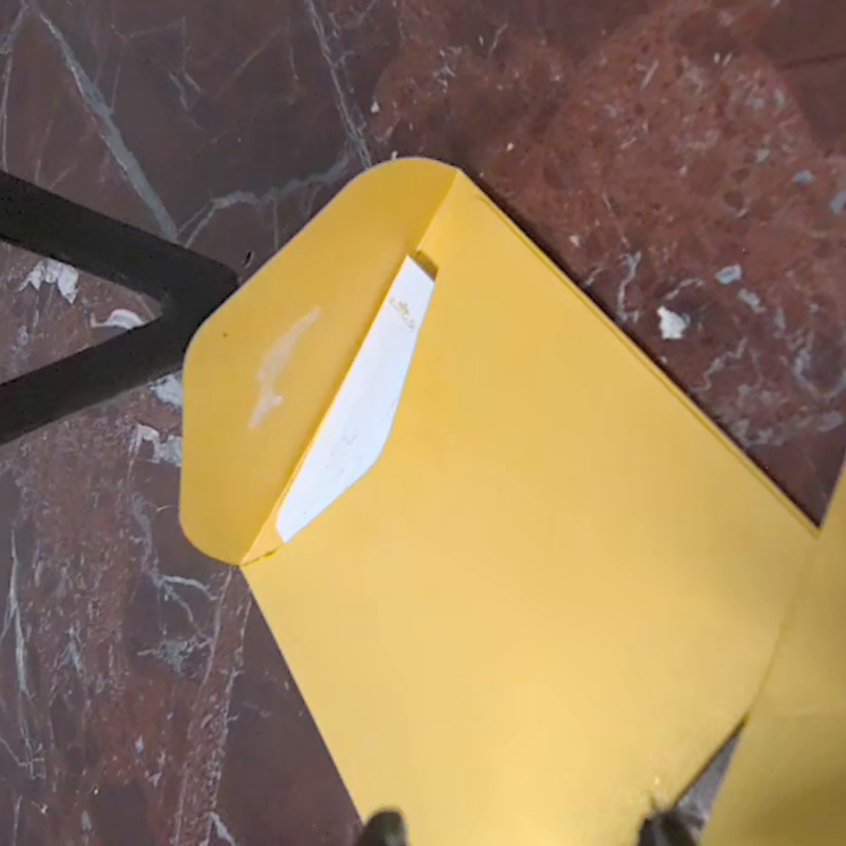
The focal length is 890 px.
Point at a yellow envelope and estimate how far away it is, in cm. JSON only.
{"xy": [525, 607], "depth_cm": 16.4}
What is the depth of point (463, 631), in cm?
17.4
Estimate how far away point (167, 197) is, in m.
0.283
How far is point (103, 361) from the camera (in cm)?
17.8
